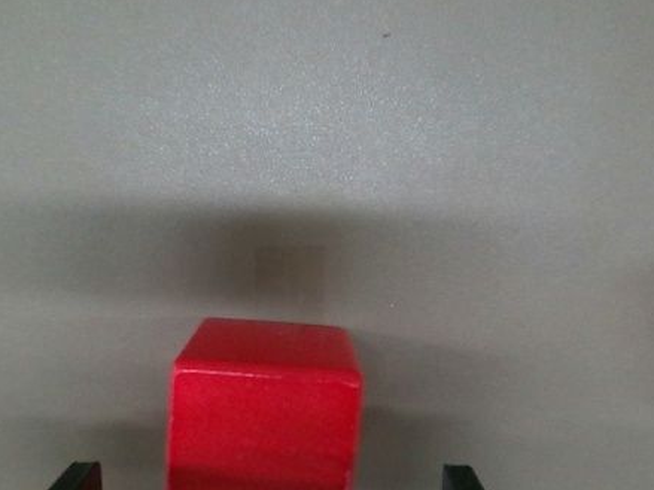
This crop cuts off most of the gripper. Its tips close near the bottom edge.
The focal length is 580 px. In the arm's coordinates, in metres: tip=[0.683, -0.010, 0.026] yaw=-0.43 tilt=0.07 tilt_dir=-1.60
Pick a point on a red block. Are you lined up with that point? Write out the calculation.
Red block: at (264, 425)
Going straight down, the gripper lands at: (273, 477)
Offset right in the picture ≈ -0.001 m
Offset up in the picture ≈ 0.028 m
Picture right, in the arm's axes = (cos(yaw), sin(yaw)) = (cos(-0.43), sin(-0.43)) = (0.909, -0.417)
Picture up, in the arm's axes = (-sin(yaw), cos(yaw)) = (0.417, 0.909)
Move = offset right × picture right + offset up × picture up = -0.001 × (0.909, -0.417) + 0.028 × (0.417, 0.909) = (0.011, 0.026) m
Target = tip + move = (0.683, -0.010) + (0.011, 0.026) = (0.694, 0.016) m
Length of the move = √(0.011² + 0.026²) = 0.028 m
Lined up (within 0.02 m)? 0.028 ≥ 0.02, so no
